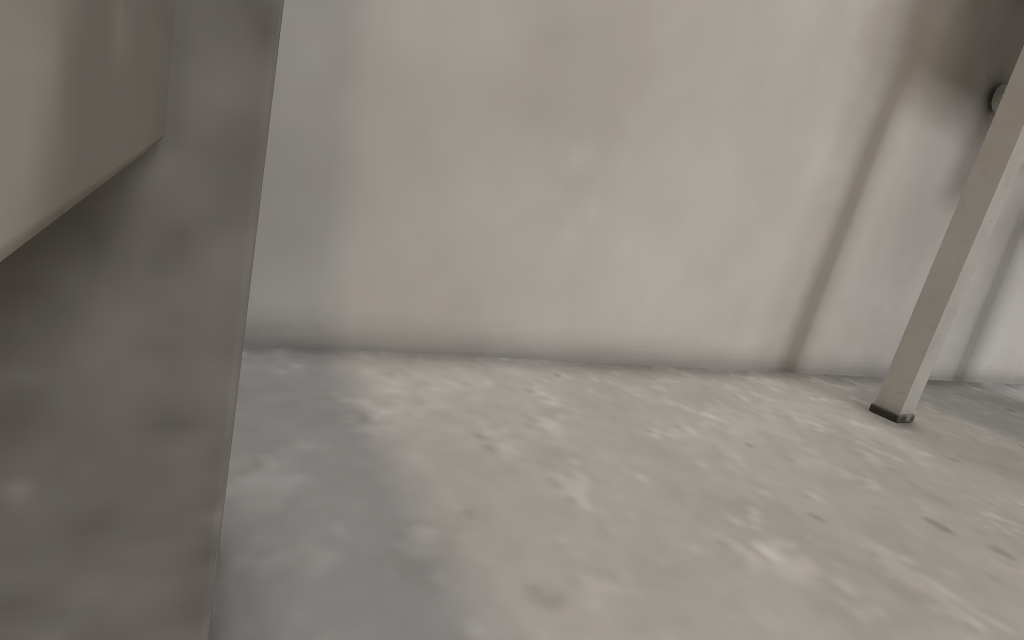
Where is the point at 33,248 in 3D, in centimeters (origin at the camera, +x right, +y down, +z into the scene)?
(-11.2, -1.7, 13.4)

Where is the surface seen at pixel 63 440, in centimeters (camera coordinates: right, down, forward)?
(-11.7, 3.1, 14.9)

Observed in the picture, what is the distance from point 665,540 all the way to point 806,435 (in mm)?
308

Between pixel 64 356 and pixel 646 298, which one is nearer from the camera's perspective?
pixel 64 356

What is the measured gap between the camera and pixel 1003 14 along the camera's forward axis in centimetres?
78.5

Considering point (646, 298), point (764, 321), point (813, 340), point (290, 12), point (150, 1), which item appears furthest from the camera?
point (813, 340)

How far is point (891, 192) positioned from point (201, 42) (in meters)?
0.895

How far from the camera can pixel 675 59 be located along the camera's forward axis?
0.562 meters

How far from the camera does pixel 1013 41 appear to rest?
0.815m

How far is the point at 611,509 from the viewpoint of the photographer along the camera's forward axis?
0.335 m

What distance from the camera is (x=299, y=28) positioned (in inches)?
16.07

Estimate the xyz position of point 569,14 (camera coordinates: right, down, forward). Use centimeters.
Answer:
(5.0, -26.6, 49.8)

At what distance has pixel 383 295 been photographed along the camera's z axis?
0.498m

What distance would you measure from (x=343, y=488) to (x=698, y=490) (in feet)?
0.762

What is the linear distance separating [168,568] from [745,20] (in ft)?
2.166

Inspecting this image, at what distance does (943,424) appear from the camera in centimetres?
71.6

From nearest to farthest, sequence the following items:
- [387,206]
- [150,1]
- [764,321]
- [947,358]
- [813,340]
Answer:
[150,1], [387,206], [764,321], [813,340], [947,358]

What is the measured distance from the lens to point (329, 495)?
28.7 centimetres

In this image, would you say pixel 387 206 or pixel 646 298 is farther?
pixel 646 298

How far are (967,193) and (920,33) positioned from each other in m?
0.234

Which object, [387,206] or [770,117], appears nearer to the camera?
[387,206]

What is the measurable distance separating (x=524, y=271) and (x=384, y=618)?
37.9 centimetres

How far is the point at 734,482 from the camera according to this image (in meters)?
0.410
